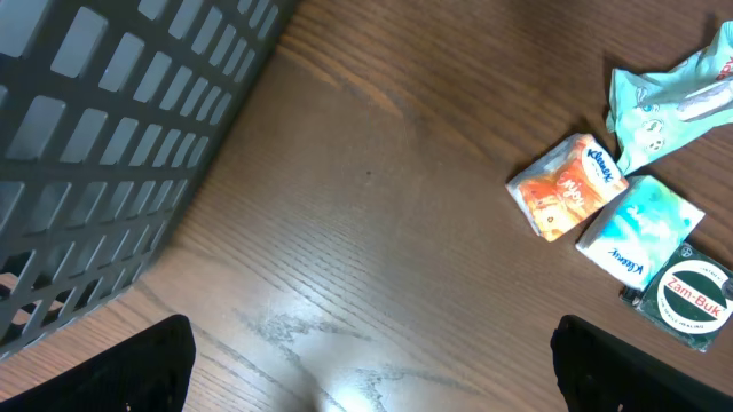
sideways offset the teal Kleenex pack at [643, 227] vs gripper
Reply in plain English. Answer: The off-center distance of the teal Kleenex pack at [643, 227] from the gripper centerline is 20.3 cm right.
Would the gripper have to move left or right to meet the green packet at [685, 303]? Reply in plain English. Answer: The green packet at [685, 303] is positioned to the gripper's right.
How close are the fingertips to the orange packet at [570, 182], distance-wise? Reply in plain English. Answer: From the end effector fingertips to the orange packet at [570, 182] it is 23.7 cm.
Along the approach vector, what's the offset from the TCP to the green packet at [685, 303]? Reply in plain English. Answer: Only counting the approach direction, the green packet at [685, 303] is forward of the fingertip plane by 14.7 cm.
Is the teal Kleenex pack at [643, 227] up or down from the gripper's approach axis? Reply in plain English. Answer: In the gripper's own frame, pointing straight at the teal Kleenex pack at [643, 227] requires the gripper to move down.
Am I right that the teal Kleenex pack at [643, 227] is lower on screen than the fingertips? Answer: No.
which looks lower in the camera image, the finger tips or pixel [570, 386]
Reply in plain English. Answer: In the camera image, pixel [570, 386] appears lower than the finger tips.
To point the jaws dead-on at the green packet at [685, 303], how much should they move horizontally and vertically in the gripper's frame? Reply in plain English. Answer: To center the green packet at [685, 303] on the tool axis, the gripper moves 23.9 cm right and 11.5 cm down.
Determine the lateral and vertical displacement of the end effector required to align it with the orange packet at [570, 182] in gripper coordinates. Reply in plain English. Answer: The alignment correction needed for the orange packet at [570, 182] in the end effector's frame is 14.9 cm right and 3.1 cm down.
